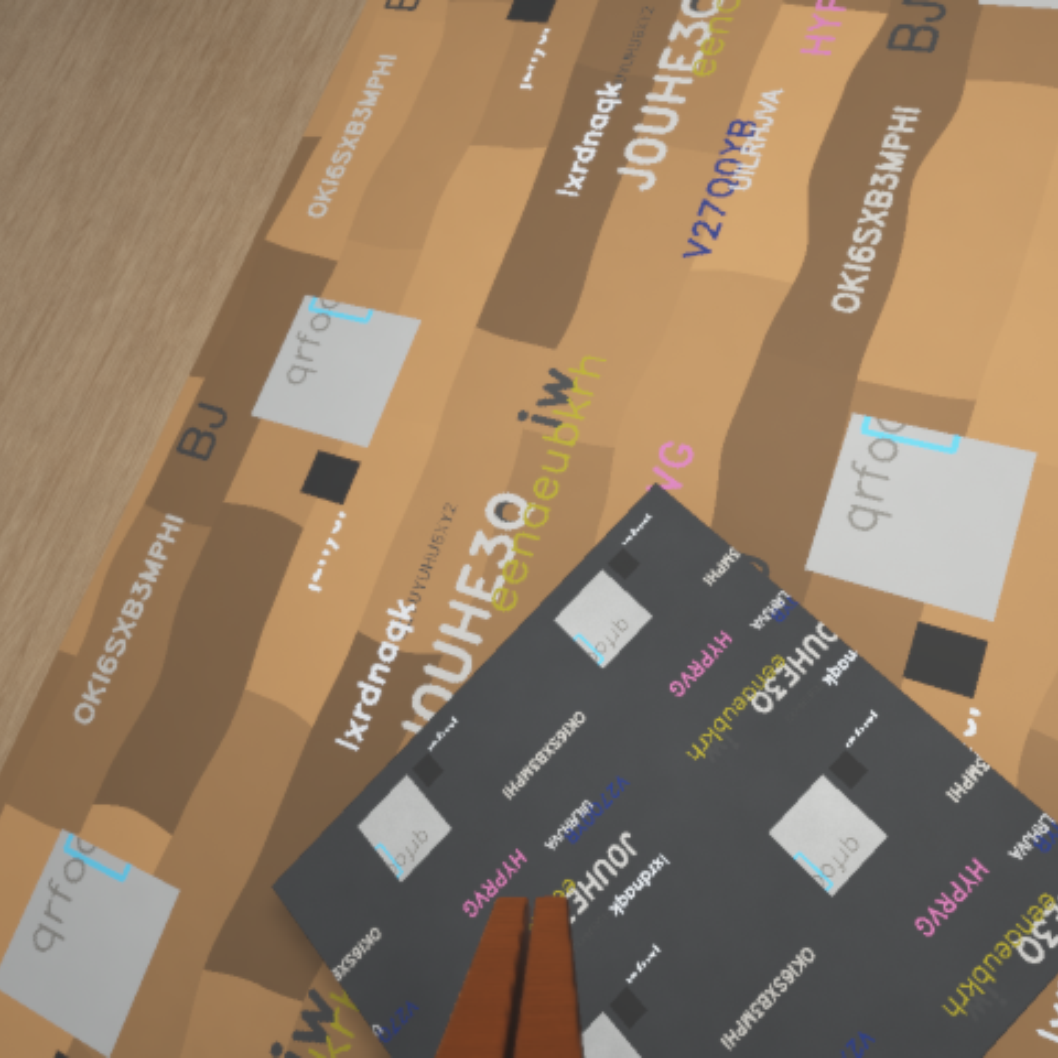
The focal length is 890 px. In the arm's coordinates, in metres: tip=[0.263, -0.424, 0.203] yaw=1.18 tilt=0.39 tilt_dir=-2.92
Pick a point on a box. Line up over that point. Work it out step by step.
Box: pixel (702, 832)
Going straight down, the gripper lands at: (682, 869)
Offset right in the image ~ 0.009 m
Offset up in the image ~ 0.012 m
Image right, in the arm's axes = (cos(yaw), sin(yaw)) = (cos(1.18), sin(1.18)) = (0.381, 0.925)
Image up, in the arm's axes = (-sin(yaw), cos(yaw)) = (-0.925, 0.381)
Move = offset right * image right + offset up * image up = 0.009 * (0.381, 0.925) + 0.012 * (-0.925, 0.381) = (-0.008, 0.013) m
Target = tip + move = (0.263, -0.424) + (-0.008, 0.013) = (0.255, -0.411) m
Length of the move = sqrt((-0.008)**2 + 0.013**2) = 0.015 m
Lined up already (within 0.02 m)? 0.015 < 0.02, so yes
